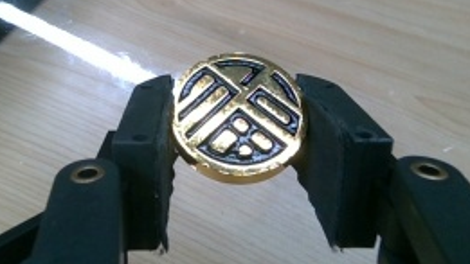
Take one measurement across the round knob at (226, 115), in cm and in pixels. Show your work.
True size ≈ 2.9 cm
Endpoints: (175, 115), (305, 115)
Size in the image = 305 − 175 = 130 px
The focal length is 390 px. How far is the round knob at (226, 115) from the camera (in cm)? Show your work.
Distance from the camera = focal length × true size ÷ size in the image = 390 × 2.9 ÷ 130 = 8.7 cm
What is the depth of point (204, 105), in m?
0.091
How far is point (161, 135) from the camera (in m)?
0.076
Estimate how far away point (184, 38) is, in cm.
24.0
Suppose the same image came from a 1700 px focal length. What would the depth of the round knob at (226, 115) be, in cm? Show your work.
Distance from the camera = focal length × true size ÷ size in the image = 1700 × 2.9 ÷ 130 = 37.9 cm
